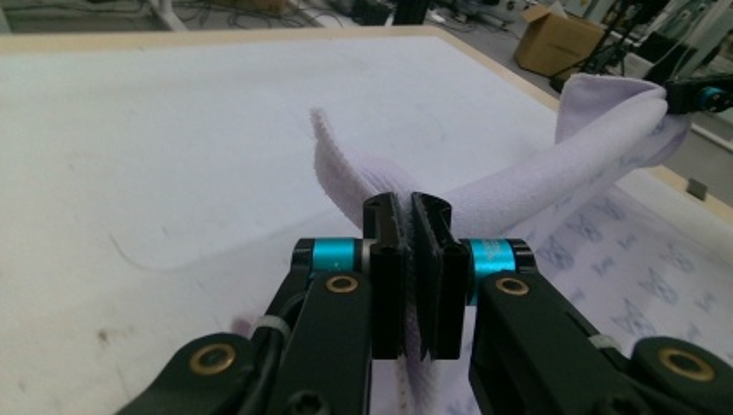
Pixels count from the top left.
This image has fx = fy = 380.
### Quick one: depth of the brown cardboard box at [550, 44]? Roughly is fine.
About 2436 mm.

